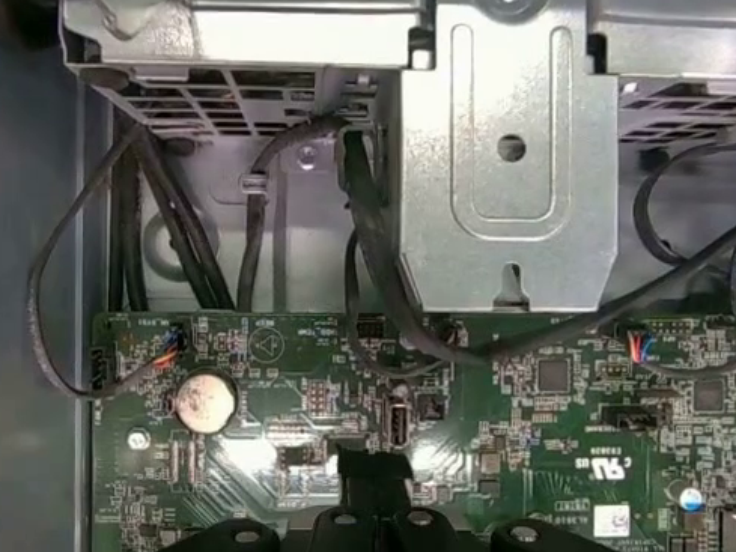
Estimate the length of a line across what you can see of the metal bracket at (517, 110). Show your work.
True span: about 4.8 cm
Edge pixels: (402, 110), (616, 110)
Apparent span = 616 - 402 = 214 px
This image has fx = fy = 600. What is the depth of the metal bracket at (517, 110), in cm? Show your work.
Distance from the camera = focal length * true span / apparent span = 600 * 4.8 / 214 = 13.5 cm
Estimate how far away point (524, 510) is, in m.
0.215
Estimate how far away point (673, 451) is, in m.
0.217
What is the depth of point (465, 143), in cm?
13.0
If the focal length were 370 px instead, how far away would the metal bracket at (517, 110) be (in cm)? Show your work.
Distance from the camera = focal length * true span / apparent span = 370 * 4.8 / 214 = 8.3 cm
